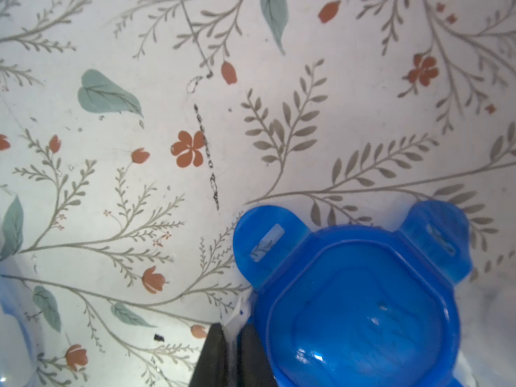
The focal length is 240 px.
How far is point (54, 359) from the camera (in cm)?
11.7
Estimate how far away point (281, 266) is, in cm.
10.4
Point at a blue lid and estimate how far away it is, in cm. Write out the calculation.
Location: (356, 315)
Edge pixels: (254, 315), (456, 309)
Size in pixels = sqrt((456 - 254)**2 + (315 - 309)**2) = 202 px
Actual size ~ 8.7 cm
Distance = focal length * actual size / size in pixels = 240 * 8.7 / 202 = 10.3 cm
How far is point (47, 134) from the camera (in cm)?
11.4
